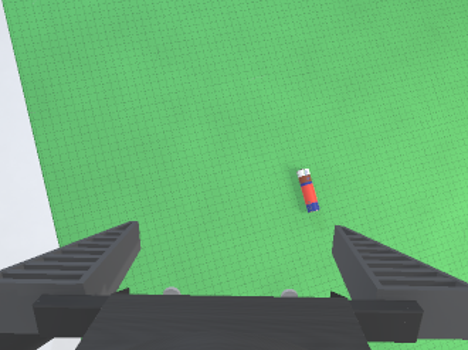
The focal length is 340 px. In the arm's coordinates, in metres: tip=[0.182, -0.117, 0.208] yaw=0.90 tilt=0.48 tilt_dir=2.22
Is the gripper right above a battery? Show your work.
Battery: pixel (308, 190)
Going straight down, the gripper lands at: (215, 239)
Offset right in the image ≈ 0.103 m
Offset up in the image ≈ 0.057 m
Image right, in the arm's axes = (cos(yaw), sin(yaw)) = (cos(0.90), sin(0.90)) = (0.622, 0.783)
Image up, in the arm's axes = (-sin(yaw), cos(yaw)) = (-0.783, 0.622)
Move = offset right × image right + offset up × image up = 0.103 × (0.622, 0.783) + 0.057 × (-0.783, 0.622) = (0.019, 0.116) m
Target = tip + move = (0.182, -0.117) + (0.019, 0.116) = (0.201, -0.001) m
Distance to move = √(0.019² + 0.116²) = 0.118 m
Lined up (within 0.02 m)? 0.118 ≥ 0.02, so no
